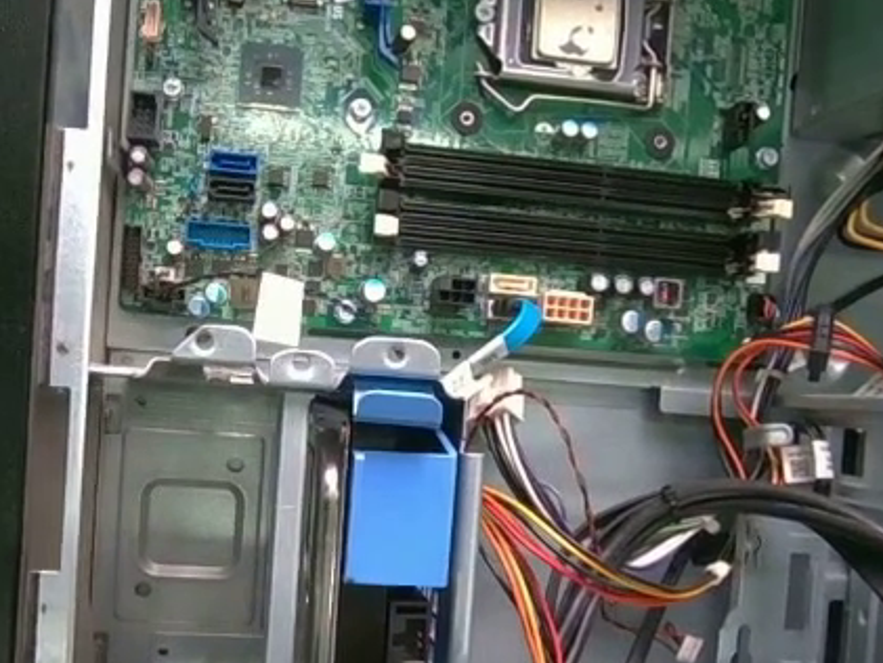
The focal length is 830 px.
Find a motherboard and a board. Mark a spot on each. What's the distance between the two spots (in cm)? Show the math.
Motherboard: pixel (441, 112), depth ≈ 30.7 cm
Board: pixel (307, 126), depth ≈ 30.1 cm
Difference in the image plane ≈ 5.0 cm
Depth difference = 30.7 − 30.1 = 0.6 cm
Total distance = √(difference in the image plane² + depth difference²) = √(5.0² + 0.6²) = 5.0 cm
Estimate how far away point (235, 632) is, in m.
0.314
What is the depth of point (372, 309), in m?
0.304
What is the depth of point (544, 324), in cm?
31.5
